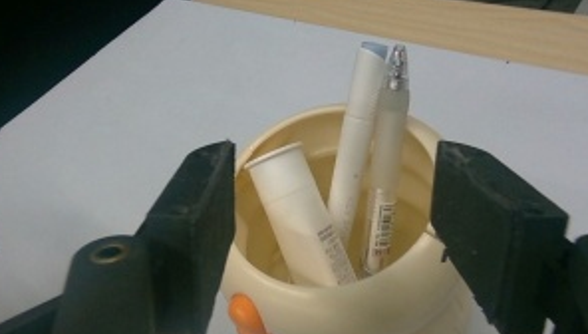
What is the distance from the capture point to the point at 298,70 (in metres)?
0.362

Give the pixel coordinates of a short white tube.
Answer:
(302, 213)

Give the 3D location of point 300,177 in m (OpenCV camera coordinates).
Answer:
(0.003, 0.004, 0.168)

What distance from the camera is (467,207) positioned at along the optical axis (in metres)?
0.084

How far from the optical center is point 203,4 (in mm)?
484

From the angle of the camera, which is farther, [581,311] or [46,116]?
[46,116]

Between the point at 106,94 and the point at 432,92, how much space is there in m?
0.301

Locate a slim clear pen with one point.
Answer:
(386, 164)

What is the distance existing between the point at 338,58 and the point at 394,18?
0.091 m

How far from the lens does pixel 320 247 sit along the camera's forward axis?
0.165 meters

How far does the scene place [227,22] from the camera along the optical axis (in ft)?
1.454

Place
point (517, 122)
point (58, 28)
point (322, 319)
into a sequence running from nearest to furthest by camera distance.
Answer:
1. point (322, 319)
2. point (517, 122)
3. point (58, 28)

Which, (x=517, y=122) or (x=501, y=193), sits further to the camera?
(x=517, y=122)

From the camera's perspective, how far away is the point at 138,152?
348 mm

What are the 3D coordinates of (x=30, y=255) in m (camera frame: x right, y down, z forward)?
(-0.186, 0.062, 0.306)

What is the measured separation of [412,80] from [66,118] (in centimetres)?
31.6

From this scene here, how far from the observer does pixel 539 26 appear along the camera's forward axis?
13.66 inches

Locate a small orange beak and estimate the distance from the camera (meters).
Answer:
(243,319), 0.138 meters

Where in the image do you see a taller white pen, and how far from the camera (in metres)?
[358, 144], 0.164 metres

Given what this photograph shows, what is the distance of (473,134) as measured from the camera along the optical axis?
0.899ft

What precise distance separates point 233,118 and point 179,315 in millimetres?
278
